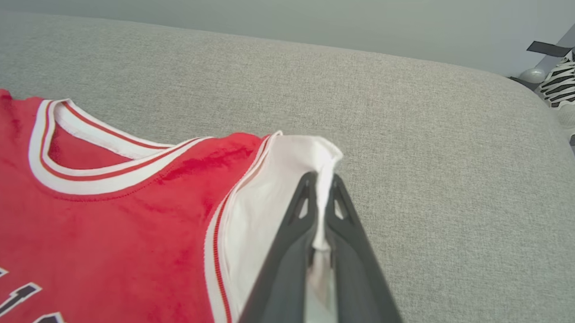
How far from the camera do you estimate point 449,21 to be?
1.405ft

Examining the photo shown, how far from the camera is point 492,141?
0.845 feet

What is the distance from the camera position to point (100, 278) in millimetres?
184

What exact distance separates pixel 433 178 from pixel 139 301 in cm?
22.8

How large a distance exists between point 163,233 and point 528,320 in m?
0.260

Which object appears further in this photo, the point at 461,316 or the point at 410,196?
the point at 410,196

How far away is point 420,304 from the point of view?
191mm

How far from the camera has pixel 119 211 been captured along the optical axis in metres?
0.206

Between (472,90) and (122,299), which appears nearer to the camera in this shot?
(122,299)

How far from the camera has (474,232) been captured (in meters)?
0.216

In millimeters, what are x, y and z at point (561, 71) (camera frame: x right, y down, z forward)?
(546, -179, 520)

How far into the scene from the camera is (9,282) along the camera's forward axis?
0.595ft

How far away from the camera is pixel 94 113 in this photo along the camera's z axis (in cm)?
25.8

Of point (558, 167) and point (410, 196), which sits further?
point (558, 167)

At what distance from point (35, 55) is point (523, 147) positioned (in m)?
0.489

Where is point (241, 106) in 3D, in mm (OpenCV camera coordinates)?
(-42, -50, 267)

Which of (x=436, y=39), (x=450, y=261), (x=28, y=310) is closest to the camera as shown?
(x=28, y=310)

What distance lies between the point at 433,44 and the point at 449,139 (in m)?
0.299

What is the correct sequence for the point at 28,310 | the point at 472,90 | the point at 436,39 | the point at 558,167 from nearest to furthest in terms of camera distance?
the point at 28,310 → the point at 558,167 → the point at 472,90 → the point at 436,39

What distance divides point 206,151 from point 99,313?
0.117 m

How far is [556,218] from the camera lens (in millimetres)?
227

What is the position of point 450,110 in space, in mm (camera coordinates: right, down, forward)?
(161, -50, 273)

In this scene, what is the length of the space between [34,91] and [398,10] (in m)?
0.468
